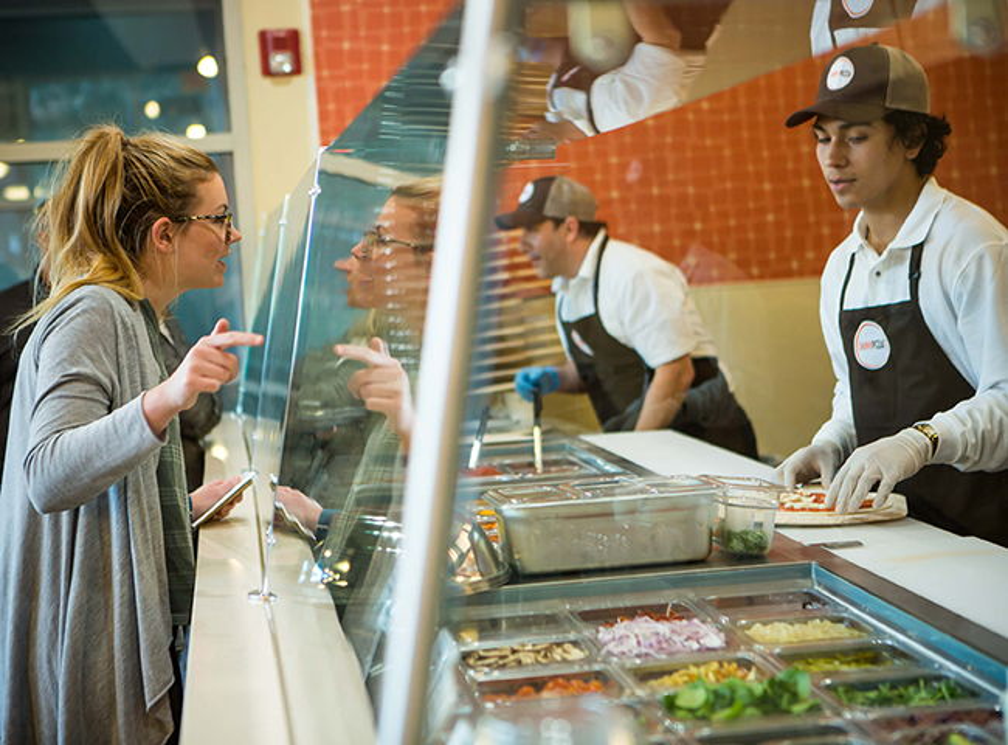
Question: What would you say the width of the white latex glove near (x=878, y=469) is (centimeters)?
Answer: Around 9.7cm.

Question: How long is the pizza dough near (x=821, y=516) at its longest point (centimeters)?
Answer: Around 24.3cm.

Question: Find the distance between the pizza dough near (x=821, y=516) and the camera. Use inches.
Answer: Around 96.4in.

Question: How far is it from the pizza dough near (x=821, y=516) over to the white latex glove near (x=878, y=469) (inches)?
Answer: Around 5.7in.

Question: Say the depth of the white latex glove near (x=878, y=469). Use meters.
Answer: Around 2.383m.

